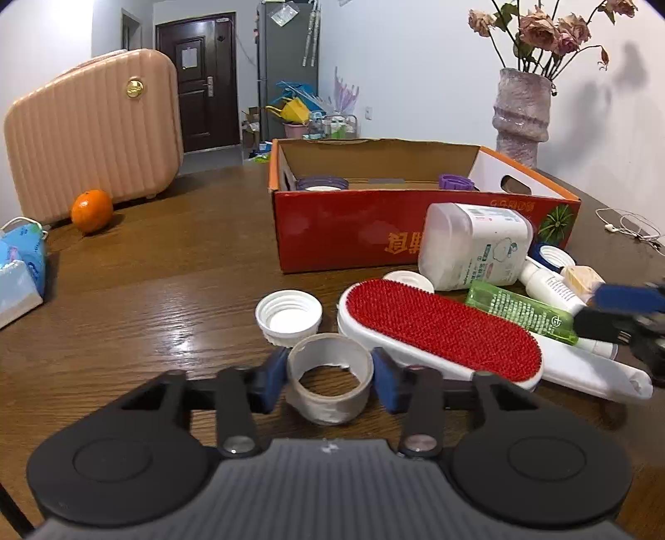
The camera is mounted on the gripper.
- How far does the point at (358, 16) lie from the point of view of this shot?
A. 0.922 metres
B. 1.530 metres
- B
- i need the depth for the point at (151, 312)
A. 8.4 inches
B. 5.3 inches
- A
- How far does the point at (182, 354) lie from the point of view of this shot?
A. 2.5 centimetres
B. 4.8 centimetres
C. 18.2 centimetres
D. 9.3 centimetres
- C
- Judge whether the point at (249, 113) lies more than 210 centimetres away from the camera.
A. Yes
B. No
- A
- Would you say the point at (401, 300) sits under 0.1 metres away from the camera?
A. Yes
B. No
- B
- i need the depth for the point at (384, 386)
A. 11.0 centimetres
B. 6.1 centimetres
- A
